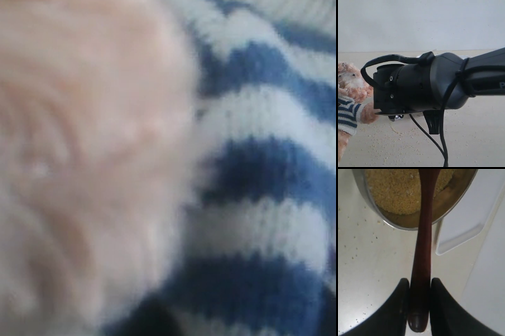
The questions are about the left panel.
Between the point at <274, 181> and the point at <292, 300>, what's the distance in cm? Tell me briefly. About 1.6 cm apart.
Please determine how far apart the point at <238, 245> and the point at <258, 173> are. Give it in cm. Tell me briefly. Roughly 1.1 cm.
Taking 5.9 cm as the threshold, is the point at <258, 173> beyond it from the camera? (yes/no) Yes
How far does the point at <274, 181> lie from the point of view of this shot in cm? Tell me briefly. It's 8.6 cm away.
How far into the scene is the point at <238, 245>, counting from the camera in cm? Tell me briefly. About 8.4 cm from the camera.
So how far away from us is the point at <244, 250> in this picture in cm? Tell me briefly. Close to 8.4 cm.
